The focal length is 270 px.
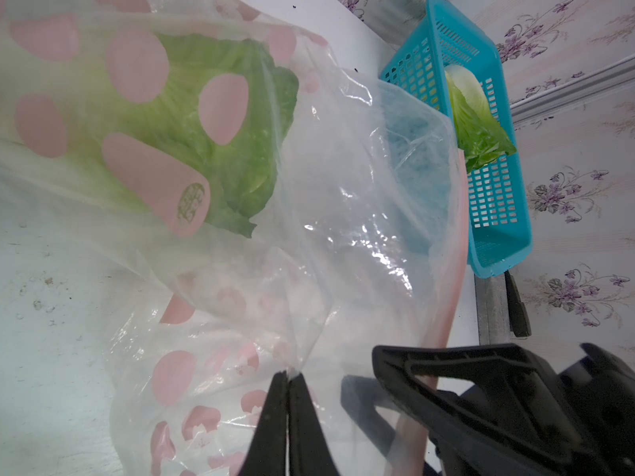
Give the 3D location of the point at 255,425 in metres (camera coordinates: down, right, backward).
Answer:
(0.147, -0.053, -0.221)

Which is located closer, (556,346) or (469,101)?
(469,101)

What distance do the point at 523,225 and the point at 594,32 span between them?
1.185 ft

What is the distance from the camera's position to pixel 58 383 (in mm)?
160

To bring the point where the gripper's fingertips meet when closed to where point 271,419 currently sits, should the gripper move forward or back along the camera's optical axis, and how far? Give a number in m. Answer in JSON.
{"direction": "back", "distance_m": 0.024}

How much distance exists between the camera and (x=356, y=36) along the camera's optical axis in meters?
0.421

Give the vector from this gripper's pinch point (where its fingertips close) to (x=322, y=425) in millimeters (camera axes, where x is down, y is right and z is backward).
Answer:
(122, 14, -168)

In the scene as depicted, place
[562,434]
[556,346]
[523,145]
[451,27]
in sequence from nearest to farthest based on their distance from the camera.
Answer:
[562,434], [451,27], [556,346], [523,145]

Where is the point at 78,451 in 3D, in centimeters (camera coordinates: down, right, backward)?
(13.4, -16.1, -16.4)

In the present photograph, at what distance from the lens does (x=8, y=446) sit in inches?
5.64

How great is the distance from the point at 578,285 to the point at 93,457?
86.9cm

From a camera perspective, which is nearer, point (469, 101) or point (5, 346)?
point (5, 346)

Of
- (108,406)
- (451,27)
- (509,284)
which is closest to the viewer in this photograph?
(108,406)

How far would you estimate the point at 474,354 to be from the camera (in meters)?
0.162

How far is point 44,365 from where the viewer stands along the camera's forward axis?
0.157 m

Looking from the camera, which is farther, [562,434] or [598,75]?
[598,75]

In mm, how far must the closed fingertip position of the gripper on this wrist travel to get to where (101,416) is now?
176

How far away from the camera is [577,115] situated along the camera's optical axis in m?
0.675

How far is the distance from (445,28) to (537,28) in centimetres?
24.2

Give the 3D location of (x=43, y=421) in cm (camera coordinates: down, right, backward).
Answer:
(11.1, -17.6, -15.4)

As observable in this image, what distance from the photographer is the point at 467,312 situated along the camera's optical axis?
565 mm

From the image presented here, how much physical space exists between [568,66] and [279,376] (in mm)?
845

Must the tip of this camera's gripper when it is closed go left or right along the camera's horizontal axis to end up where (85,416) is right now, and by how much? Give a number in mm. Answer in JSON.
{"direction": "left", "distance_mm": 149}

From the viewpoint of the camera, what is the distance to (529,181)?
2.392ft

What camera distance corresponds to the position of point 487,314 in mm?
584

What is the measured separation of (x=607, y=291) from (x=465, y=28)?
580 mm

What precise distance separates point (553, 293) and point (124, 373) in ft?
2.766
